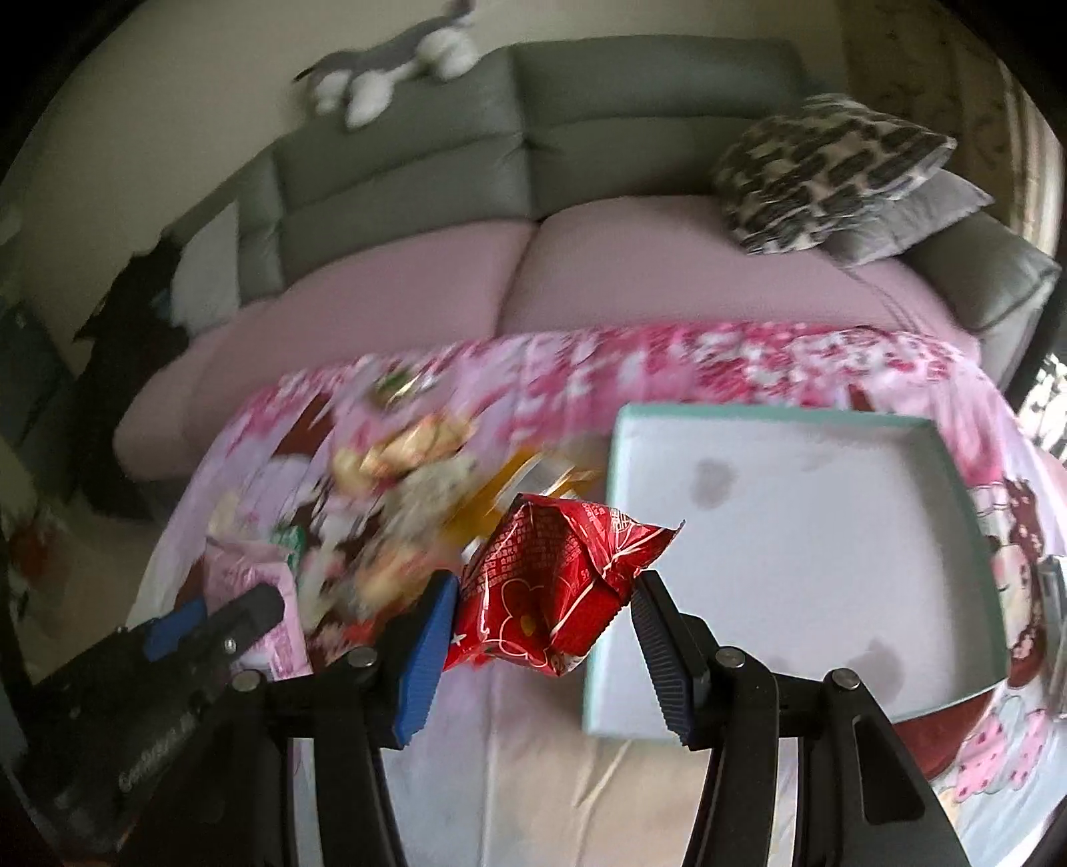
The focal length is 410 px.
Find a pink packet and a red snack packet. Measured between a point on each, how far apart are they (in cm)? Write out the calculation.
Pink packet: at (288, 647), depth ≈ 15.1 cm
Red snack packet: at (554, 587), depth ≈ 10.7 cm
Offset across the image ≈ 13.0 cm
Depth offset = 15.1 - 10.7 = 4.4 cm
Total distance = sqrt(offset across the image^2 + depth offset^2) = sqrt(13.0^2 + 4.4^2) = 13.7 cm
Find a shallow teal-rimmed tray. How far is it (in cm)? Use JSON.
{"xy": [767, 421], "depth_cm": 28.4}
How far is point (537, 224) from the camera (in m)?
0.87
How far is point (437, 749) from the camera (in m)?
0.20
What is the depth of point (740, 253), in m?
0.47
